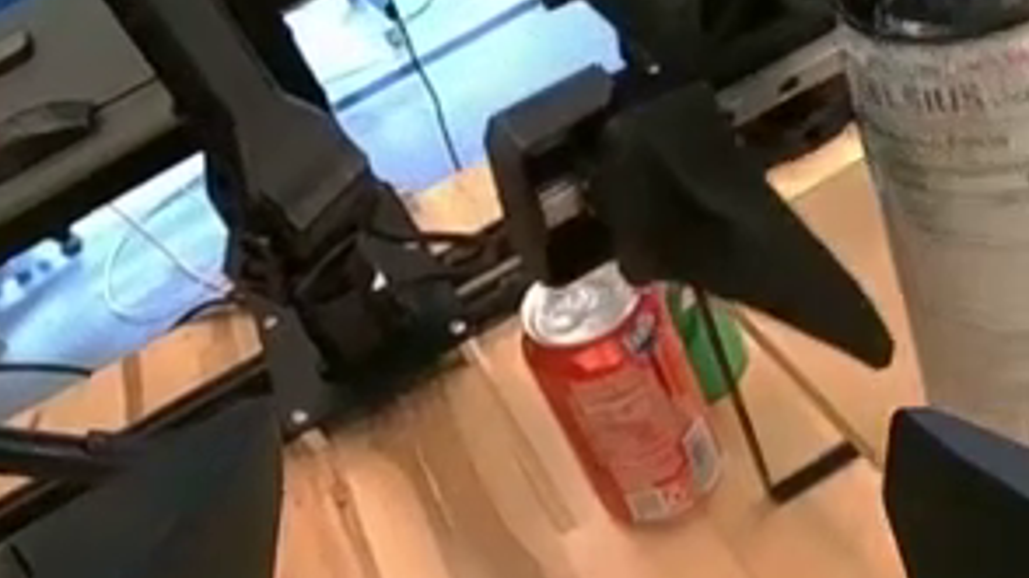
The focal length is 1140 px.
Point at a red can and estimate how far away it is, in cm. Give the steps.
Pixel: (621, 401)
Opposite edges: (559, 422), (687, 367)
Apparent size = √((687 - 559)² + (422 - 367)²) = 139 px
Physical size ≈ 6.1 cm
Depth = focal length · physical size / apparent size = 1140 · 6.1 / 139 = 50.0 cm
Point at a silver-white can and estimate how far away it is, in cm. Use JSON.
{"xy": [1006, 187], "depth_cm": 23.6}
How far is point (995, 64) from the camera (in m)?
0.22
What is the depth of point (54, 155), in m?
1.02
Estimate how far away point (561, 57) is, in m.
2.71
